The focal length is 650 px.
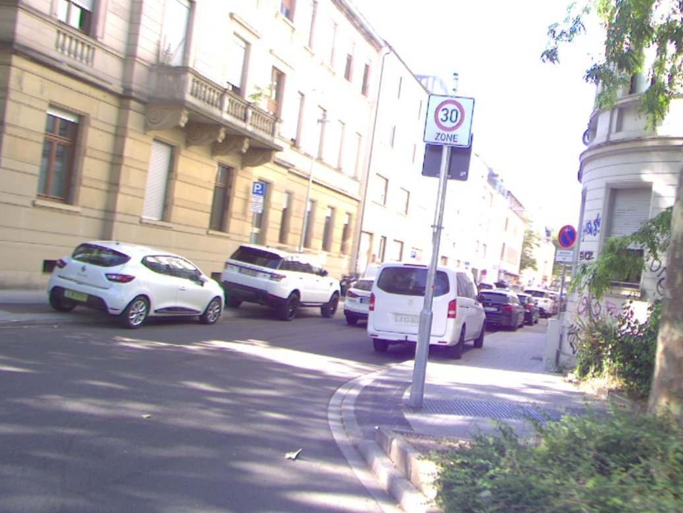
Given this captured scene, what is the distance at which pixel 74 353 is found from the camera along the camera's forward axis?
9.50 m

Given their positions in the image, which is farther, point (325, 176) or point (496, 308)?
point (325, 176)

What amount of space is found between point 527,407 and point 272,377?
11.7 ft

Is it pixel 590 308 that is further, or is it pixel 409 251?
pixel 409 251

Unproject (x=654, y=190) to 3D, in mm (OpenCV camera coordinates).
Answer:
(5554, -1149, 10946)

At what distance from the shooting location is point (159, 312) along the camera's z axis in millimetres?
13494

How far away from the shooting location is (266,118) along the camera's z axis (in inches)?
835

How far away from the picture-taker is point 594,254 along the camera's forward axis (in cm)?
1206

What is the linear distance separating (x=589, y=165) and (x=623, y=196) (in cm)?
136

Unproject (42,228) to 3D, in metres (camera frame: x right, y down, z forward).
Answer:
(-6.48, -0.57, 15.71)

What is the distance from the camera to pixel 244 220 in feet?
74.5

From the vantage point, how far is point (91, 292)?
1249 centimetres

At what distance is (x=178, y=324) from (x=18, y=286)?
331 cm

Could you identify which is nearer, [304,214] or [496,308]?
[496,308]

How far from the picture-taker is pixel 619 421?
7901 mm

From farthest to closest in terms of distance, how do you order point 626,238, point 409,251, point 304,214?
point 409,251 > point 304,214 > point 626,238

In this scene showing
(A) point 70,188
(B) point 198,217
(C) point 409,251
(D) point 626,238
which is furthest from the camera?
(C) point 409,251

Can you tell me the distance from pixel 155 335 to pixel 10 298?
367 centimetres

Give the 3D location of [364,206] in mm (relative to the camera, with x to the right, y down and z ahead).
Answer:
(1312, -2458, 34268)

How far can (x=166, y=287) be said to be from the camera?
13.5 m

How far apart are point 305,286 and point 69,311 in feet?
22.6

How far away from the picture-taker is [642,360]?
27.2 ft

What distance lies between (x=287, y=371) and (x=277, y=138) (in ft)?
42.8
